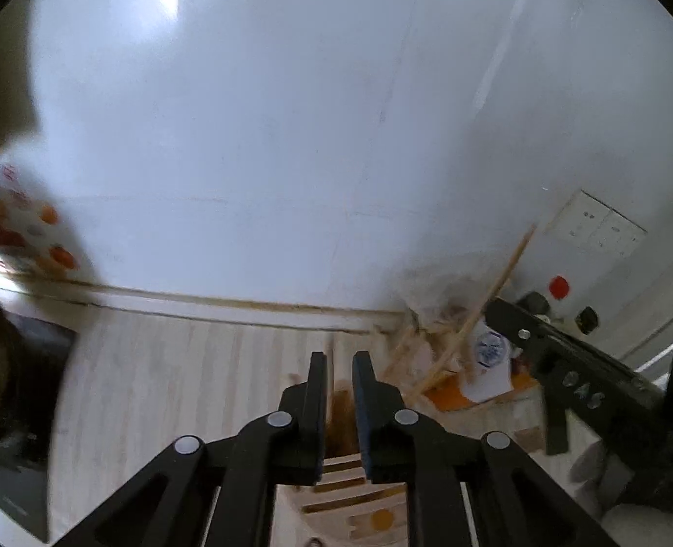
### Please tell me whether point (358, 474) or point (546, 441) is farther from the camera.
point (546, 441)

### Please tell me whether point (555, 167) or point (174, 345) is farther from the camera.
point (174, 345)

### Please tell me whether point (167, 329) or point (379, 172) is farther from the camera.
point (167, 329)

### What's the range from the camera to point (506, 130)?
approx. 21.8 cm

